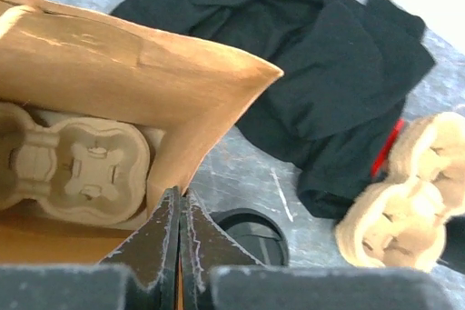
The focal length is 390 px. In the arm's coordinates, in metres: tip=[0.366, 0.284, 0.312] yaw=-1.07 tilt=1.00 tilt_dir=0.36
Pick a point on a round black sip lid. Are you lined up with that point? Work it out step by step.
Round black sip lid: pixel (246, 225)
Spot straight below the gripper: (130, 190)
Offset right in the picture ≈ 0.097 m
Offset up in the picture ≈ -0.029 m
Picture right, in the arm's axes = (cos(yaw), sin(yaw)) = (cos(-1.07), sin(-1.07)) = (0.480, -0.877)
Picture up, in the arm's axes = (-sin(yaw), cos(yaw)) = (0.877, 0.480)
Move = offset right × picture right + offset up × picture up = 0.097 × (0.480, -0.877) + (-0.029) × (0.877, 0.480) = (0.021, -0.099) m
Goal = tip + move = (0.366, 0.284) + (0.021, -0.099) = (0.387, 0.185) m
Length of the move = √(0.021² + (-0.099)²) = 0.101 m
Lined up (within 0.02 m)? 0.101 ≥ 0.02, so no
